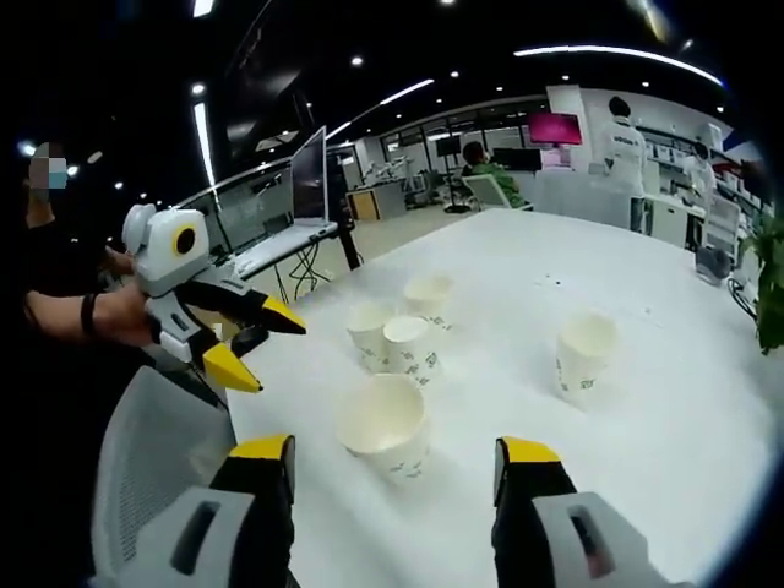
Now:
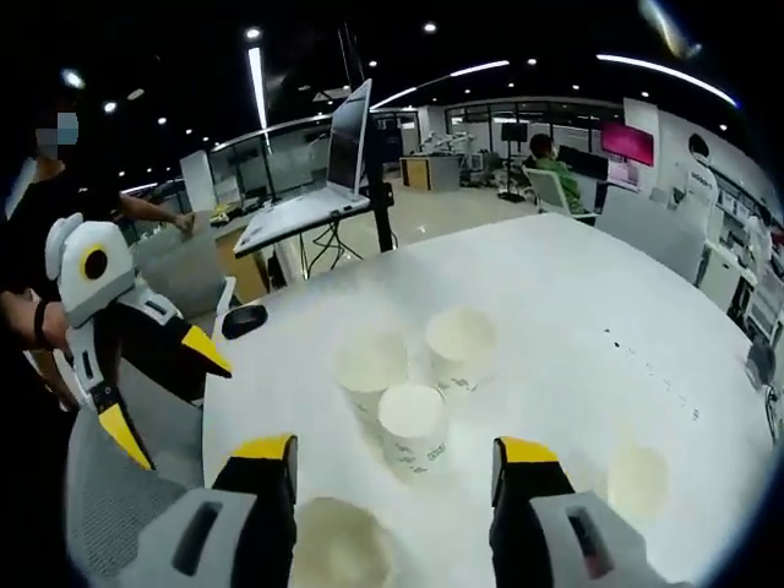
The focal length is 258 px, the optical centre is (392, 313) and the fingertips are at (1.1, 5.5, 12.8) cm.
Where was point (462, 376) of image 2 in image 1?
[437, 316]
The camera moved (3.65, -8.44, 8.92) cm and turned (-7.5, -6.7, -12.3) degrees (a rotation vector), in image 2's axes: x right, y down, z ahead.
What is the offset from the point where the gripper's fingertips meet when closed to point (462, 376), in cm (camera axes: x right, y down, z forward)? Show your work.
Same point in image 1: (437, 316)
Lens distortion: small
Without the rotation = (437, 316) rotated by (7.5, 6.7, 12.3) degrees = (471, 295)
Parallax in y = 295 - 376 = -81 px
Pixels from centre = 295 - 313 = -18 px
Depth = (focal length * move down - pixels from centre * move ahead) / parallax = (258 * (-8.44) - (-18) * 8.92) / (-81) = (-2177.52 - (-160.56)) / (-81) = -2016.96 / (-81) = 24.9 cm
Right of the camera ~ 7.0 cm
Down from the camera ~ 6.4 cm
Offset = (right, down, depth) - fingertips = (7.0, 6.4, 24.9) - (1.1, 5.5, 12.8) = (5.9, 0.9, 12.1) cm
Between the fingers? no
